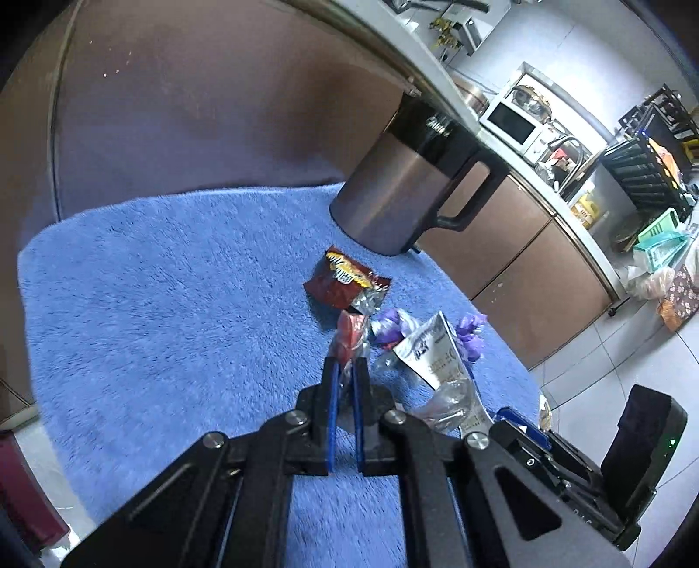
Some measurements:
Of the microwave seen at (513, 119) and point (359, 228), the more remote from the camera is the microwave seen at (513, 119).
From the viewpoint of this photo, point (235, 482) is 6.0 cm away.
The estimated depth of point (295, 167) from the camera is 41.3 cm.
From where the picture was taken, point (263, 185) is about 39.5 cm away.
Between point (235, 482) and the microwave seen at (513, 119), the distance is 174.9 cm.
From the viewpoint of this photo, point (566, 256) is 77.7 cm away.
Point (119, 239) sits 19.1 cm from the camera.
